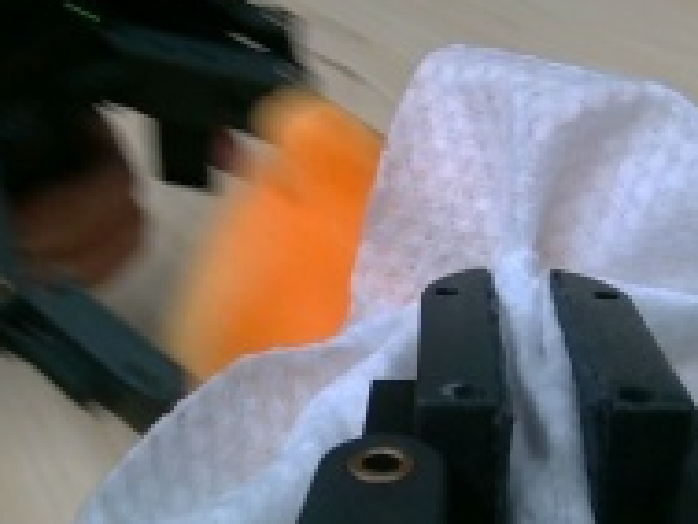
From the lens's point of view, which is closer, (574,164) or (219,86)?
(574,164)

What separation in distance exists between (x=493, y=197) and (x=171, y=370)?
2.60 inches

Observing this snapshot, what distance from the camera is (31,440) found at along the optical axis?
0.288 meters

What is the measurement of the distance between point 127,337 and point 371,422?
0.080 meters

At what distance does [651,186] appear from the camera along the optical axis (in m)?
0.117

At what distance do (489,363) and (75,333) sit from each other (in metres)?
0.098

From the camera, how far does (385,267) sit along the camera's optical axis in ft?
0.416

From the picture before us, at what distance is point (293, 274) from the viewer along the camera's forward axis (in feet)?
0.449

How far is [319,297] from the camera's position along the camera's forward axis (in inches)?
5.35

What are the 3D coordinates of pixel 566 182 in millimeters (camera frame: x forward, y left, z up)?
(123, -34, 12)

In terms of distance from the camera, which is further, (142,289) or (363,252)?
(142,289)

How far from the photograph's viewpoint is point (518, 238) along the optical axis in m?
0.117

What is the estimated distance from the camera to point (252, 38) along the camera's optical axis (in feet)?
0.705

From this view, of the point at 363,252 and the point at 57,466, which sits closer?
the point at 363,252

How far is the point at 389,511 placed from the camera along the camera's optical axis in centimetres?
6.2

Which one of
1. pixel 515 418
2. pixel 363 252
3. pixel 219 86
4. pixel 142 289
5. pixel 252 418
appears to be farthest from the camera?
pixel 142 289

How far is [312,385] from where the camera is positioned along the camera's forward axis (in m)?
0.109

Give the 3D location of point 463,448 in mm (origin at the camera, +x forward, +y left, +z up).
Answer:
(73, -11, -17)

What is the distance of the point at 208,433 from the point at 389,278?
0.038 m

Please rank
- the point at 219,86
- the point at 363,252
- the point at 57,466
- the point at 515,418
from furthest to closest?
the point at 57,466
the point at 219,86
the point at 363,252
the point at 515,418

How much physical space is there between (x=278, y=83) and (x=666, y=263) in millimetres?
115

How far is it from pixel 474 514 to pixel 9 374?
0.280 m

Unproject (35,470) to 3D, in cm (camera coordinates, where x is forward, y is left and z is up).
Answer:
(27.7, 10.3, -7.0)
